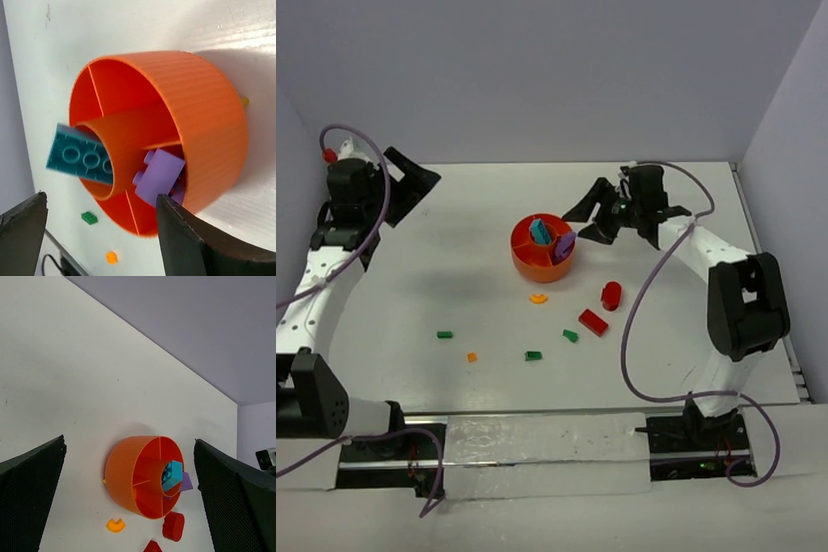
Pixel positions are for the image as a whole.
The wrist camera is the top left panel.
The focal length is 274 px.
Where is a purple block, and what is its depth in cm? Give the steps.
Position in the image: (160, 173)
Edges: (144, 201), (169, 153)
Size in pixels = sqrt((169 - 144)**2 + (201 - 153)**2) = 54 px
Real size ~ 3.2 cm
Depth = focal length * real size / size in pixels = 274 * 3.2 / 54 = 16.2 cm
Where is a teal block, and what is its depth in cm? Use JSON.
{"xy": [80, 158], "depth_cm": 20.9}
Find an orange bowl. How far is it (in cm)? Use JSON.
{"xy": [209, 125], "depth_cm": 17.4}
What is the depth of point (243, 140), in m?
0.203
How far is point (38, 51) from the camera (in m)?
0.525
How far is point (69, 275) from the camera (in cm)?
67.4
